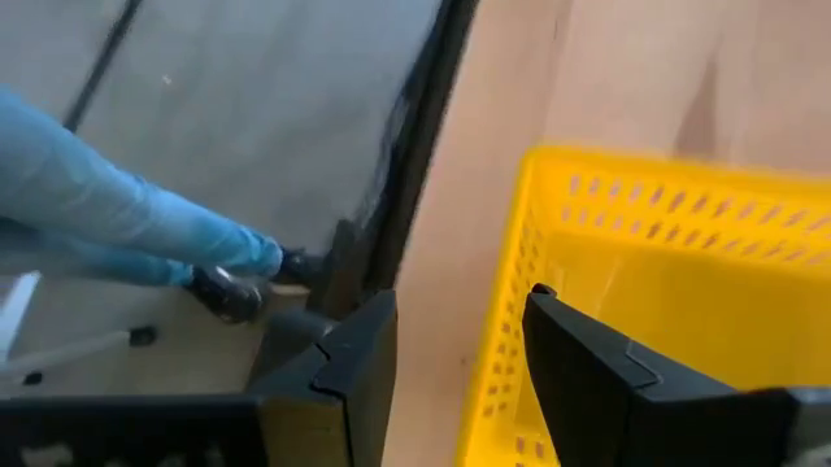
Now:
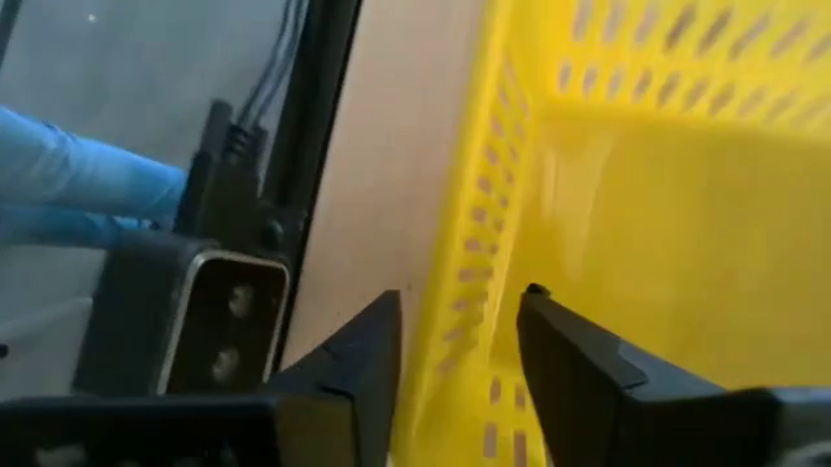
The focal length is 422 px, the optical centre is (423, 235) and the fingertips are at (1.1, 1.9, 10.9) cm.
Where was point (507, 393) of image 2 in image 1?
[529, 448]
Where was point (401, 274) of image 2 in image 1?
[457, 352]
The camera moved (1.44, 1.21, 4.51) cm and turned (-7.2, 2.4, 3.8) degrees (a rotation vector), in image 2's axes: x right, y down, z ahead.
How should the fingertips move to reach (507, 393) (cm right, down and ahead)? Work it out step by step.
In image 1: (529, 448)
Lens distortion: small, but the point shifts too little to triangulate reliably
Depth ≈ 12.8 cm
Right of the camera = (x − centre x) × depth ÷ focal length = (507 − 423) × 12.8 ÷ 422 = 2.5 cm
Down from the camera = (y − centre y) × depth ÷ focal length = (393 − 235) × 12.8 ÷ 422 = 4.8 cm
Offset = (right, down, depth) − fingertips = (2.5, 4.8, 12.8) − (1.1, 1.9, 10.9) = (1.4, 2.9, 1.9) cm
Would closing now pinch that exact spot? no
